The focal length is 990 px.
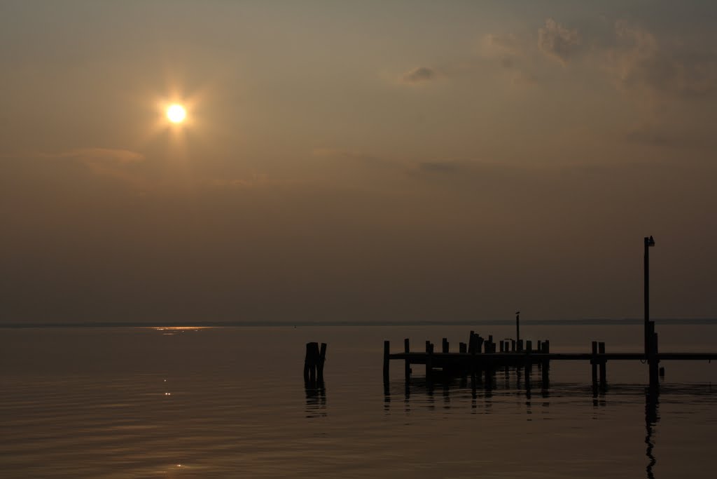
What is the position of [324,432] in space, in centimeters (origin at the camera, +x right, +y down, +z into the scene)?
(-115, 654, 3347)

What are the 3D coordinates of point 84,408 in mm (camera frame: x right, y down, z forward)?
(-12319, 7583, 44312)

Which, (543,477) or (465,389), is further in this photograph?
(465,389)

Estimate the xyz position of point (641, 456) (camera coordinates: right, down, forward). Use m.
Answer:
(7.85, 6.03, 27.39)

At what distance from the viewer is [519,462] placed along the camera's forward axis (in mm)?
26219

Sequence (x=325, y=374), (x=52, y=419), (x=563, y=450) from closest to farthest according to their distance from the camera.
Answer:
1. (x=563, y=450)
2. (x=52, y=419)
3. (x=325, y=374)

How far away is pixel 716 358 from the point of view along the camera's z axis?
48.0 metres

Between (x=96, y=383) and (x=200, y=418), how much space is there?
25.5 meters

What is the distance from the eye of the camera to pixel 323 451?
2845 cm

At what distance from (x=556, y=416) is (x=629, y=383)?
23.9 m

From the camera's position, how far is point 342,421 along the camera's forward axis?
37.2 meters

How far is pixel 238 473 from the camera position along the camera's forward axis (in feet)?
80.8

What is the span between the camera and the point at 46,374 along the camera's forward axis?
74625 millimetres

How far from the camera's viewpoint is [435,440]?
30734mm

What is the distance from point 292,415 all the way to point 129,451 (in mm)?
11431

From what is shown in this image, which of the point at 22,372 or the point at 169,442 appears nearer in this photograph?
the point at 169,442

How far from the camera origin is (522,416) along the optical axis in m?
37.7

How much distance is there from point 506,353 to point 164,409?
24.0 m

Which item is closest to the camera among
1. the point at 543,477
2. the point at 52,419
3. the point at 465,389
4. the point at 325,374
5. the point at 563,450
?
the point at 543,477

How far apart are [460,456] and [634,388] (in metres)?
29.6

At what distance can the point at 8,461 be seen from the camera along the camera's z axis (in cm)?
2762

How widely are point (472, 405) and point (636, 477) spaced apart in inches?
755
